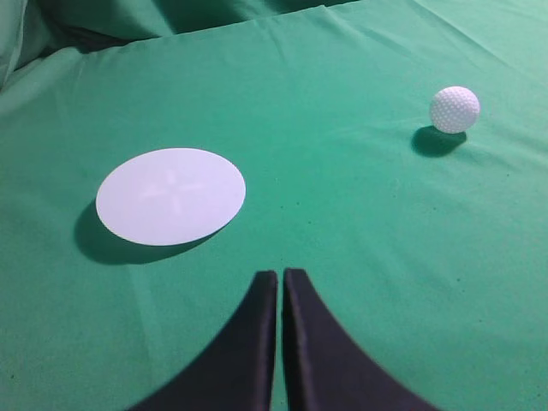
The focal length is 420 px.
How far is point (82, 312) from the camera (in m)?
0.273
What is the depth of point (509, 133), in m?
0.362
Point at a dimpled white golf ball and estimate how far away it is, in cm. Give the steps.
Location: (455, 106)
Edge pixels: (455, 86), (455, 133)
Size in pixels = 133 − 86 = 47 px
Physical size ≈ 3.8 cm
Distance = focal length × physical size ÷ size in pixels = 420 × 3.8 ÷ 47 = 34.0 cm
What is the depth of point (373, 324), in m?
0.242
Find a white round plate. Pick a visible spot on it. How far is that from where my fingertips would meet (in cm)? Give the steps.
Where the fingertips would meet: pixel (282, 302), depth ≈ 12.0 cm
White round plate: pixel (169, 196), depth ≈ 34.0 cm
Forward = object depth − fingertip depth = 34.0 − 12.0 = 22.0 cm
Right of the fingertips ≈ -8.7 cm
Down from the fingertips ≈ -2.8 cm
Distance = √(forward² + right² + down²) = √(22.0² + (-8.7)² + (-2.8)²) = 23.8 cm
